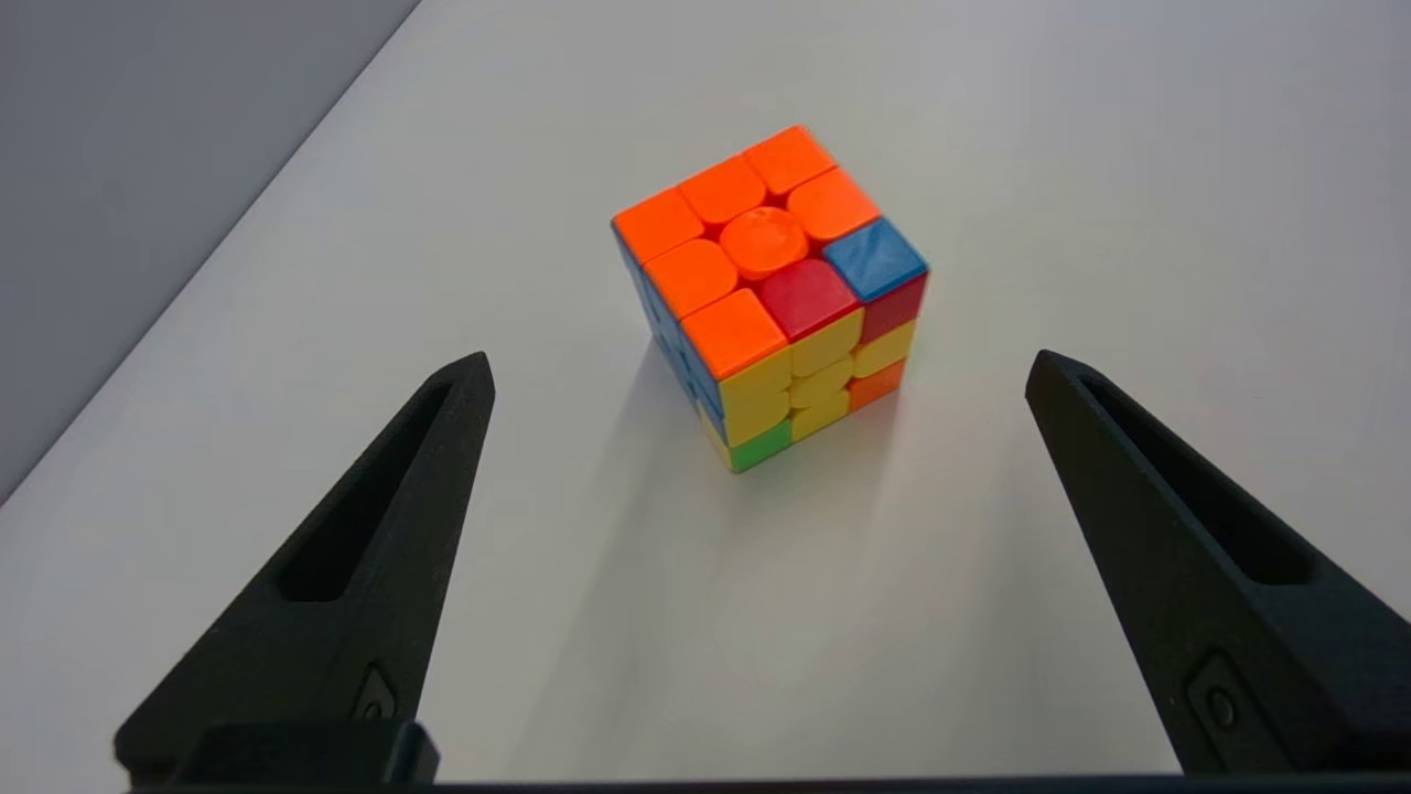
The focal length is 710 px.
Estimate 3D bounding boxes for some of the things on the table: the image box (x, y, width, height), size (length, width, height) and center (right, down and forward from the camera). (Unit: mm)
- colorful puzzle cube: [612, 126, 316, 346]; [55, 52, 65]; [17, -18, 188] mm

